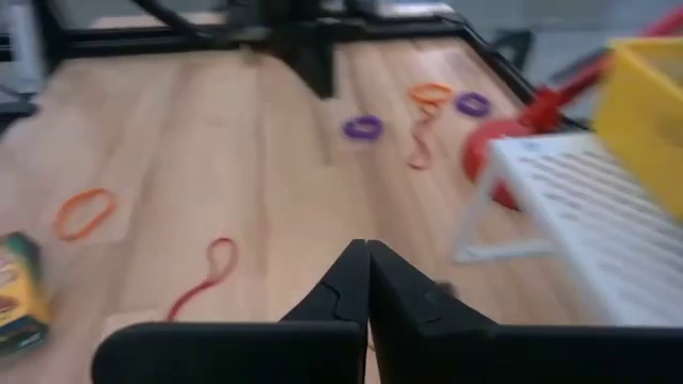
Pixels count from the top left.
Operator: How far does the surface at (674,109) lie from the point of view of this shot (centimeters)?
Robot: 17.9 cm
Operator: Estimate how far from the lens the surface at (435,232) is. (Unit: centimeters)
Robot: 35.2 cm
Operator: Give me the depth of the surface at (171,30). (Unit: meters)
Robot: 0.622 m
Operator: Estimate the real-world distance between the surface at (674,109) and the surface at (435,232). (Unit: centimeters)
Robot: 20.7 cm
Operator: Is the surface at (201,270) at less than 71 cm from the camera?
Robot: yep
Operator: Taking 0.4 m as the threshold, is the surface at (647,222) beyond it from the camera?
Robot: nope
